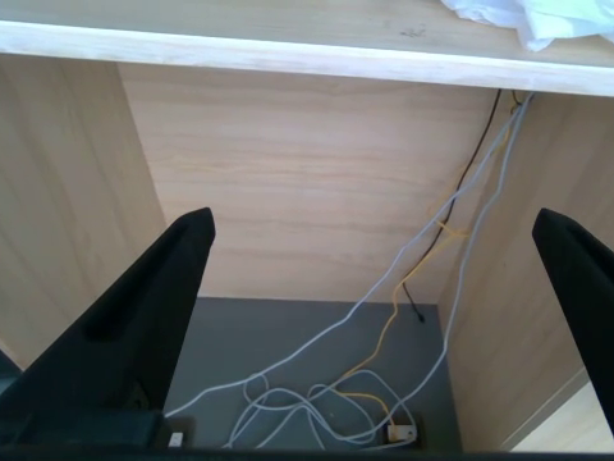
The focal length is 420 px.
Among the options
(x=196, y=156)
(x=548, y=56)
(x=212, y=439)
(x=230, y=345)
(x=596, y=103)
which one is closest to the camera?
(x=548, y=56)

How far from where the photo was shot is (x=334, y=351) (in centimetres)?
113.4

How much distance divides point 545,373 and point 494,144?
1.427ft

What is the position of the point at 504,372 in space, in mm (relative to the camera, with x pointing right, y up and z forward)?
(390, -280, 791)

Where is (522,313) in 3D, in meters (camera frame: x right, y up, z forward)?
(0.394, -0.152, 0.733)

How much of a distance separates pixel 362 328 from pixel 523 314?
0.518m

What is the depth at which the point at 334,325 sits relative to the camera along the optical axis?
118.1 centimetres

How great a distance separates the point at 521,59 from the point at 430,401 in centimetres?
97.9

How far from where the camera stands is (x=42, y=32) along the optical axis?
270 millimetres

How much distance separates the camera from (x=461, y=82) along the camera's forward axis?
10.55 inches

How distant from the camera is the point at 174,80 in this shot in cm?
78.8

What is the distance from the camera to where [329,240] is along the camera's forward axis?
106.6cm

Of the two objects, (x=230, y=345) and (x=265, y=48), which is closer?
(x=265, y=48)

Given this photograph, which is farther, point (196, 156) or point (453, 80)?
point (196, 156)

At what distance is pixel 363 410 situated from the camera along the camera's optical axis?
1.035m

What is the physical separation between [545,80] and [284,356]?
0.995 m

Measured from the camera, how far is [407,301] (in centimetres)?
121.2

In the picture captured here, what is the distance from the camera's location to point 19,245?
0.601 m

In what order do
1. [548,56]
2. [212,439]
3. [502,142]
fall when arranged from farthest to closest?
[212,439], [502,142], [548,56]

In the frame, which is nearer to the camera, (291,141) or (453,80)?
(453,80)

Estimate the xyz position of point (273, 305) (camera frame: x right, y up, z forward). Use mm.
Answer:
(-95, -221, 1228)

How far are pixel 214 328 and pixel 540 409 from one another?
83.0 cm

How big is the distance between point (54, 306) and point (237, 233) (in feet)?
1.492
